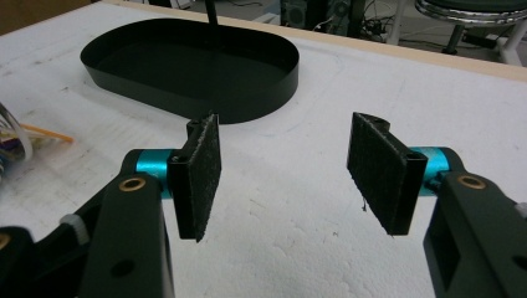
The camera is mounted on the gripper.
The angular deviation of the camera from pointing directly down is 45 degrees.
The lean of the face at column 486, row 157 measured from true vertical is 90 degrees.
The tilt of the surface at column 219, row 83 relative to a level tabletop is 1 degree.
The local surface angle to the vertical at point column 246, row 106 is 0 degrees.
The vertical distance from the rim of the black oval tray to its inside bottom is 2.8 centimeters.
